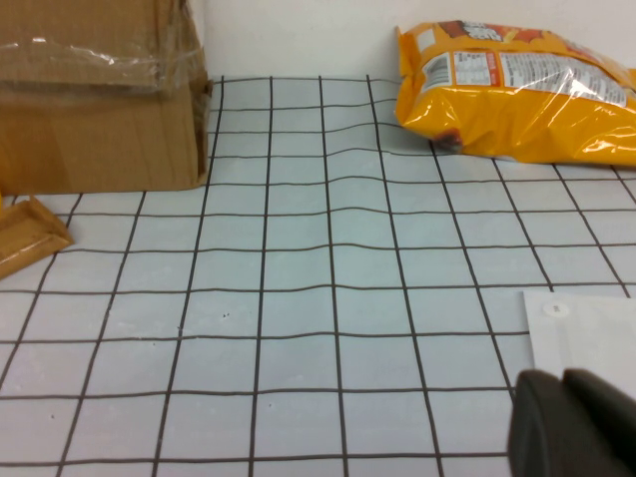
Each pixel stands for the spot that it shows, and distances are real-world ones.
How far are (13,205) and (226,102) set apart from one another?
0.711ft

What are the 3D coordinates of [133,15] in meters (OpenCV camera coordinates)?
(-0.109, -0.132, 0.365)

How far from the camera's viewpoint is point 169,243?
436mm

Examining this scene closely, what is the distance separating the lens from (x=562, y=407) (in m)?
0.097

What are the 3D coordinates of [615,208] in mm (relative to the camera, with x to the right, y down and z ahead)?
(233, -24, 480)

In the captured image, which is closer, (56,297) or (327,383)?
(327,383)

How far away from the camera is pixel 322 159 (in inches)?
20.32

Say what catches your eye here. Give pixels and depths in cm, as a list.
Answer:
- white sheet [587,333]: 38.5 cm

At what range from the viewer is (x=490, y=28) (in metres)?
0.540

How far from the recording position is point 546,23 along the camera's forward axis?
59.3 centimetres

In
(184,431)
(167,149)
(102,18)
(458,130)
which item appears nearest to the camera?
(184,431)

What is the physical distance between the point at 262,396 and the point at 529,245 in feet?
0.747

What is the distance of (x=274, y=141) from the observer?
0.534 m

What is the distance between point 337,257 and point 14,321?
21.4 centimetres

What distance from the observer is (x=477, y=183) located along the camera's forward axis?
19.63 inches

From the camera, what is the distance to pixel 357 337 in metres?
0.378

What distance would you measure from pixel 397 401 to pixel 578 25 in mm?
443

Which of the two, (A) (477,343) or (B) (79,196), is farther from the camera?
(B) (79,196)
